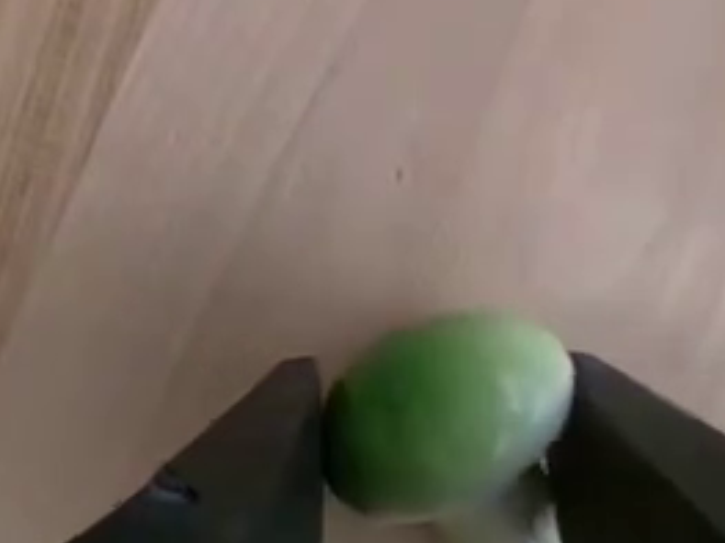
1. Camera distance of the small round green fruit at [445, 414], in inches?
4 inches
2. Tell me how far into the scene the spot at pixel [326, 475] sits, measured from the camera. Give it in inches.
4 inches
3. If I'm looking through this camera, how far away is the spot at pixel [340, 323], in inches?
5 inches
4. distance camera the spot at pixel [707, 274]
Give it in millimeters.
117 millimeters
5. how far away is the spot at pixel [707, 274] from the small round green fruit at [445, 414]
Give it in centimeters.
5 centimeters
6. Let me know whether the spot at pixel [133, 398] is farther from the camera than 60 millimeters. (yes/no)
yes
